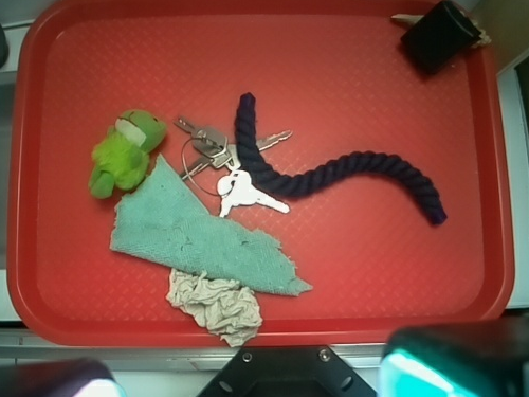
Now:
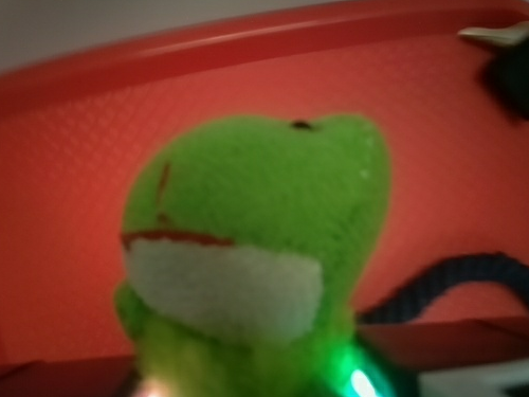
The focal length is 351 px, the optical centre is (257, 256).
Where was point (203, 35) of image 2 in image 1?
out of view
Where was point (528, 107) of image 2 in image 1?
[430, 65]
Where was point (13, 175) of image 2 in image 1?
[81, 55]
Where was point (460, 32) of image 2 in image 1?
[392, 16]
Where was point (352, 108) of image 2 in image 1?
[306, 51]
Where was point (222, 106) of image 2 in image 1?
[222, 36]
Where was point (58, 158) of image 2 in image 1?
[112, 49]
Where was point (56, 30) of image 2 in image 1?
out of view
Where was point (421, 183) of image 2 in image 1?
[347, 105]
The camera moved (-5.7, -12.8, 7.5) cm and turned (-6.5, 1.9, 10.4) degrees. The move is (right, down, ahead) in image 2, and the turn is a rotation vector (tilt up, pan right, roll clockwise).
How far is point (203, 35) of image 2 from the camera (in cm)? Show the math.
Same point in image 1: out of view, so can't triangulate
Estimated depth: about 18.4 cm
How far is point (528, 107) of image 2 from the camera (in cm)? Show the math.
Same point in image 1: (430, 65)
Lens distortion: too large to triangulate
Estimated depth: about 19.1 cm
